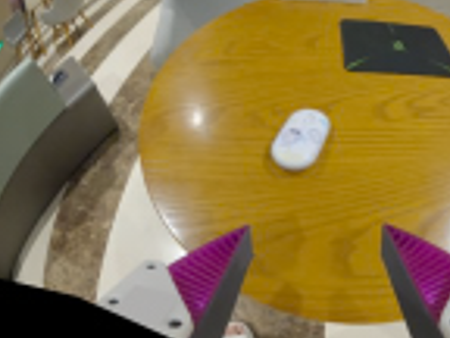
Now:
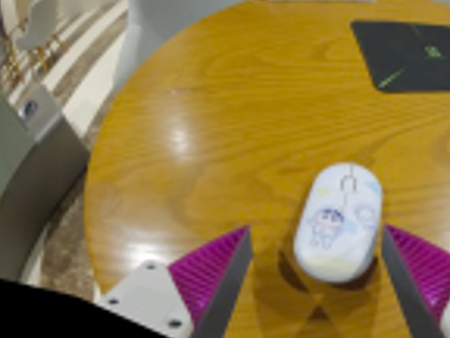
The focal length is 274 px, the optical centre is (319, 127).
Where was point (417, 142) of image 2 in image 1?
[364, 103]
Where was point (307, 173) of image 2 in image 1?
[288, 114]
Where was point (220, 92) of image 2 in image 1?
[240, 65]
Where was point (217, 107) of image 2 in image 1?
[237, 74]
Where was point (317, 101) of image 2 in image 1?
[303, 74]
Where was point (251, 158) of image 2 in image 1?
[256, 104]
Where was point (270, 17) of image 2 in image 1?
[280, 13]
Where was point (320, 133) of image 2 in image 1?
[301, 93]
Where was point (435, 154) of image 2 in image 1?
[375, 112]
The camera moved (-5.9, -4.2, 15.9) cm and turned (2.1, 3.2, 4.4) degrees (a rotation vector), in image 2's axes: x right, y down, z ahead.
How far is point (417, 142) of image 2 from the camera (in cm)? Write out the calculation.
Match in image 1: (364, 103)
Lens distortion: too large to triangulate
Depth: about 28.0 cm
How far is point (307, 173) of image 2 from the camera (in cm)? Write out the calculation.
Match in image 1: (288, 114)
Lens distortion: small
Corrected for the turn = (288, 114) rotated by (-2.1, -3.2, -4.4) degrees = (272, 127)
Parallax in y = 127 - 173 = -46 px
Pixels from centre = 127 - 127 = 0 px
Depth = (focal length * move down - pixels from centre * move ahead) / parallax = (274 * (-4.2) - 0 * 15.9) / (-46) = (-1150.8 - 0) / (-46) = -1150.8 / (-46) = 25.0 cm
